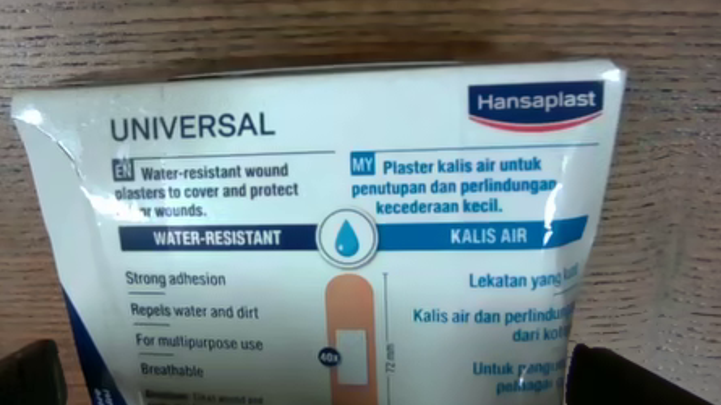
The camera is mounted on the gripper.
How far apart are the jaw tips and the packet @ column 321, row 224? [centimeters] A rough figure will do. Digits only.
4

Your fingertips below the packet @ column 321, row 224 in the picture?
yes

